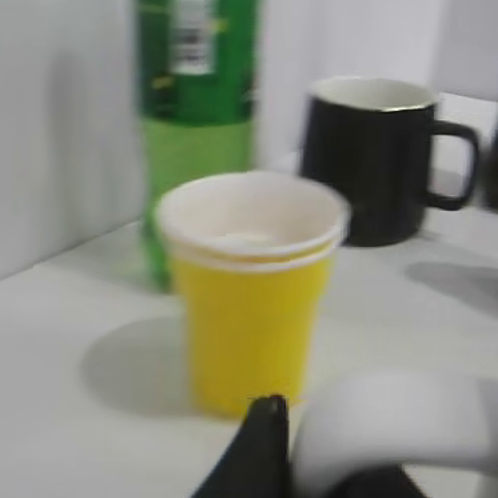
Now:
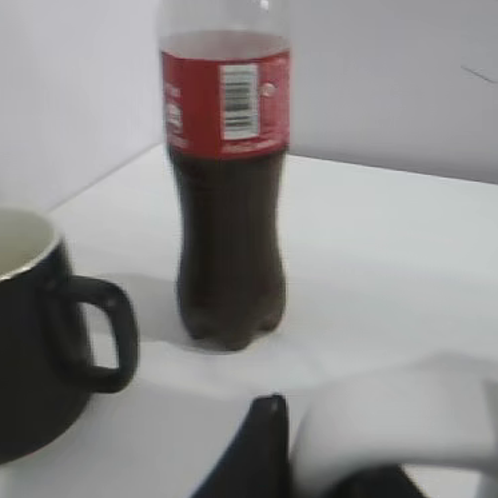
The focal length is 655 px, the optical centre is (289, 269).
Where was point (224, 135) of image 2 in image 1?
out of view
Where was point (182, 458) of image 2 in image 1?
[497, 263]
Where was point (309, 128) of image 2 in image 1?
out of view
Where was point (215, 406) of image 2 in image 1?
out of view
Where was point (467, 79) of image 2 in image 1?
out of view
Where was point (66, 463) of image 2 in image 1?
[414, 253]
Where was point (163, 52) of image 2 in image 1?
out of view
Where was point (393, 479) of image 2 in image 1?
on the gripper
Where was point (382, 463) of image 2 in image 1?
on the gripper
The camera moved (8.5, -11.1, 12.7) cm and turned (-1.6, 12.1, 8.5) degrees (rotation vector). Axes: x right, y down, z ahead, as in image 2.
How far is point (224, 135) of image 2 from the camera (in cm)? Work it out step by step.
Same point in image 1: out of view, so can't triangulate
Depth by eye ≈ 29.6 cm
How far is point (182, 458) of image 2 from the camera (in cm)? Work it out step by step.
Same point in image 1: (497, 263)
Lens distortion: small
Corrected for the turn = (497, 263) rotated by (1.6, -12.1, -8.5) degrees = (349, 226)
Shift in y = 226 − 458 = -232 px
Pixels from centre = 226 − 269 = -43 px
Depth = (focal length × move down − pixels from centre × move ahead) ÷ shift = (655 × (-11.1) − (-43) × 12.7) ÷ (-232) = (-7270.5 − (-546.1)) ÷ (-232) = -6724.4 ÷ (-232) = 29.0 cm
